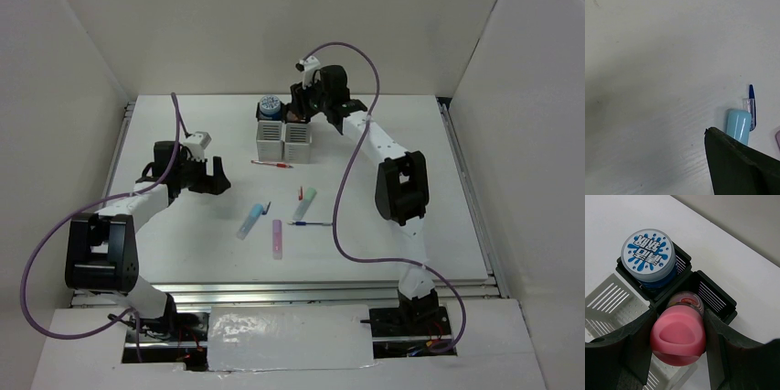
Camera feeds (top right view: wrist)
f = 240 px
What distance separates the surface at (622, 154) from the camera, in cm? 21.4 centimeters.
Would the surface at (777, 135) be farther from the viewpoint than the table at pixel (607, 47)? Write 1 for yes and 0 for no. 1
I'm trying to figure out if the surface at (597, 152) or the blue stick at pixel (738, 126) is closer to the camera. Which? The surface at (597, 152).
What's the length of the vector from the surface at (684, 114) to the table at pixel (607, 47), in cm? 9.9 centimeters.
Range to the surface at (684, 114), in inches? 9.5 inches.
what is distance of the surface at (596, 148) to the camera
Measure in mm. 204 millimeters.
